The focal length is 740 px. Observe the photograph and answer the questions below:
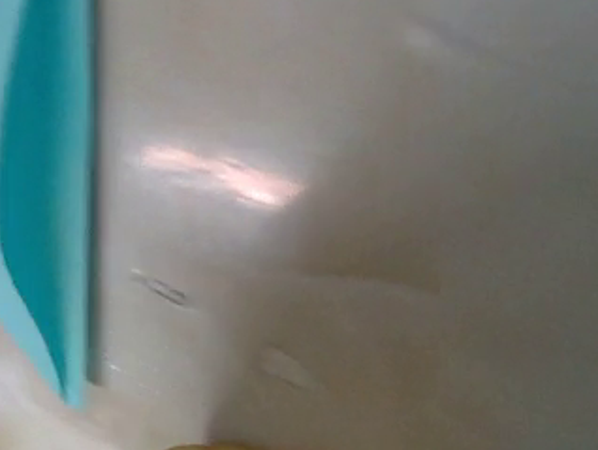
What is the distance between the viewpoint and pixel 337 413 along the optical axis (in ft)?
0.275

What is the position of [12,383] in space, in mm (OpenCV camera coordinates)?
(-41, 23, 103)

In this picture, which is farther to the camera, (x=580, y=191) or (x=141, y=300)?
(x=141, y=300)

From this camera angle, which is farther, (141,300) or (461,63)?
(141,300)

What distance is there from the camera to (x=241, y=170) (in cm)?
7.6

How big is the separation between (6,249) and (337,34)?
4.9 cm

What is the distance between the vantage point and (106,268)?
8.8cm

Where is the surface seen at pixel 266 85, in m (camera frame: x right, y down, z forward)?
(-0.003, -0.013, 0.071)

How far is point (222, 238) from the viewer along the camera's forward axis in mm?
80

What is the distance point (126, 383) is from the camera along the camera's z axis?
9.4 cm

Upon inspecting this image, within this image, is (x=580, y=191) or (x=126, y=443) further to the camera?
(x=126, y=443)

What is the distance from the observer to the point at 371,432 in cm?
8.3

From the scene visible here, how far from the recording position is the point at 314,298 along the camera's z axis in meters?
0.079

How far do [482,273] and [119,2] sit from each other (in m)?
0.044

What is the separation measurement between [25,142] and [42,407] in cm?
4.1

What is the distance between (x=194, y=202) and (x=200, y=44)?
1.7 centimetres

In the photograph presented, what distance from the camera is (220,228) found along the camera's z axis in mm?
80

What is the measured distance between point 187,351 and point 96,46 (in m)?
0.037

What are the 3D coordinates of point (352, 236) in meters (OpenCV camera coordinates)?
(0.005, 0.001, 0.075)

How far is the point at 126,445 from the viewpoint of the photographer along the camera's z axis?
9.9cm

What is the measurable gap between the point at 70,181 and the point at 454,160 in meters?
0.043
